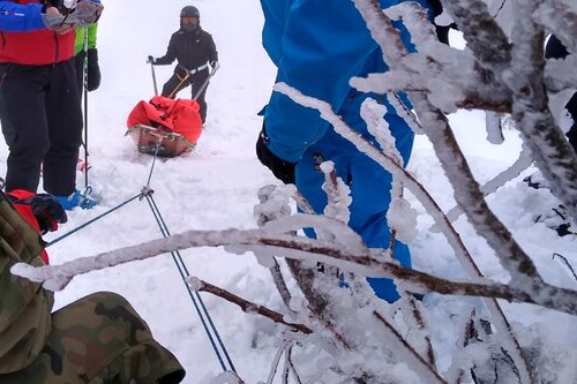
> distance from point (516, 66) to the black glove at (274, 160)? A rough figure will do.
~149 centimeters
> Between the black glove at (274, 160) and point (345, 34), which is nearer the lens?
point (345, 34)
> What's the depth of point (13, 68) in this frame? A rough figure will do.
~356 centimeters
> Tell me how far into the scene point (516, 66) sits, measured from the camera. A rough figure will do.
~98 centimeters
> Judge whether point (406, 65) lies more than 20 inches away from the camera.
yep
